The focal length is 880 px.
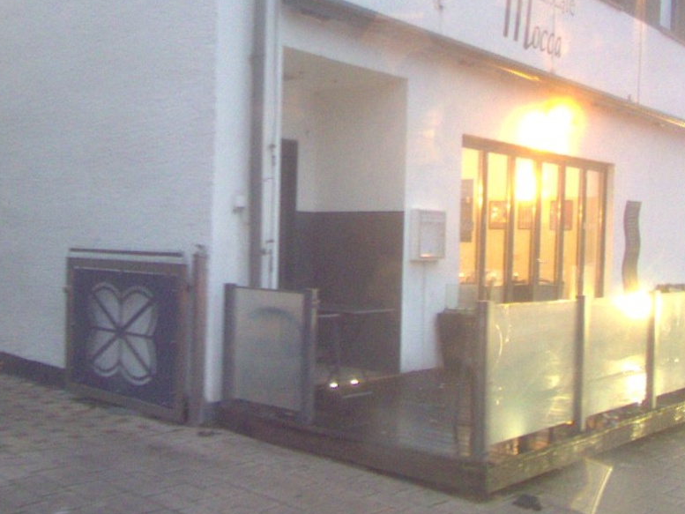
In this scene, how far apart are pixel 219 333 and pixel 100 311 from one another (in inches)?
64.8

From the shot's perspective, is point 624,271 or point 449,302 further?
point 624,271

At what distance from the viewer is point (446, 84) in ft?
30.4

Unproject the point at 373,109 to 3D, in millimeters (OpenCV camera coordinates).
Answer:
(270, -1408, 8978)

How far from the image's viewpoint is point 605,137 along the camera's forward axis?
1270cm

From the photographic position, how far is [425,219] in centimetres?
895

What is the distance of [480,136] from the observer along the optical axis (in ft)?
32.7

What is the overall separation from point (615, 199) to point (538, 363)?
794cm

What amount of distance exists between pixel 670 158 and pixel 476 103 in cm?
619

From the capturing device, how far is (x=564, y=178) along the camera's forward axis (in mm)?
12000

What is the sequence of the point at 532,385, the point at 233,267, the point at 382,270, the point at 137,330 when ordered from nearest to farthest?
the point at 532,385 < the point at 233,267 < the point at 137,330 < the point at 382,270

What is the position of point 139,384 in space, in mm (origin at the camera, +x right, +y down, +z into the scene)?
(-1650, 1010, 7002)

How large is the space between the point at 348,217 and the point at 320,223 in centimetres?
35

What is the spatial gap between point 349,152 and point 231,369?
3.34 metres

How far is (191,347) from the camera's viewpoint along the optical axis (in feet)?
22.1

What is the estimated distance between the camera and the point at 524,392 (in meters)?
5.68

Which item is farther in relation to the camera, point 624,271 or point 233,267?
point 624,271

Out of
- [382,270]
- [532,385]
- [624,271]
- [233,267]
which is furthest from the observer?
[624,271]

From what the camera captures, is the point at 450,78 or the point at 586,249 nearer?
the point at 450,78

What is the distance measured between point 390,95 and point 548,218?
3676 mm

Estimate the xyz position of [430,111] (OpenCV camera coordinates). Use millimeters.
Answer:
(828, -1382, 9029)

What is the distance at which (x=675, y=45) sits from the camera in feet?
48.8

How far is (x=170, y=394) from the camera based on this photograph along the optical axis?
6762mm
